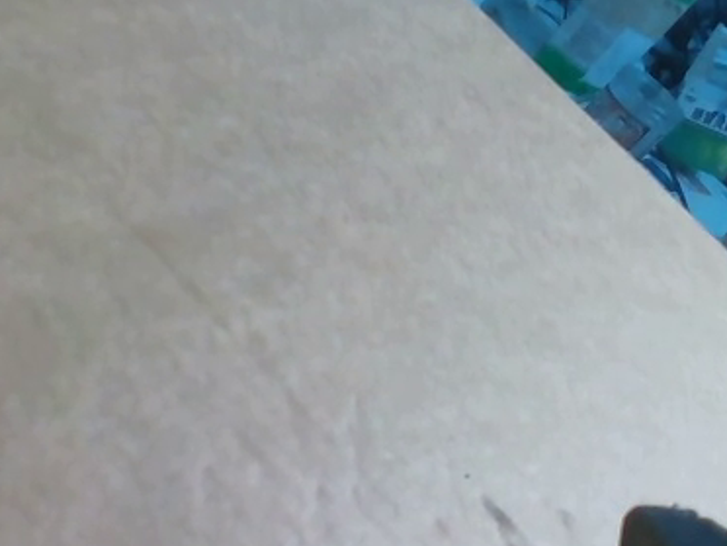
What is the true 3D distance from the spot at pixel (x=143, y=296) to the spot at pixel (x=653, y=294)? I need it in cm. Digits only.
12.6
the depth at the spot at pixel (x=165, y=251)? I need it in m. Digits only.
0.147
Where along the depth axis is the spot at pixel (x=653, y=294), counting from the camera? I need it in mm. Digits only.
235
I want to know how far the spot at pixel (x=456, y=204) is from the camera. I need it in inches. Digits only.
8.2
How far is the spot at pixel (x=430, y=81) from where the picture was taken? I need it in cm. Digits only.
23.7
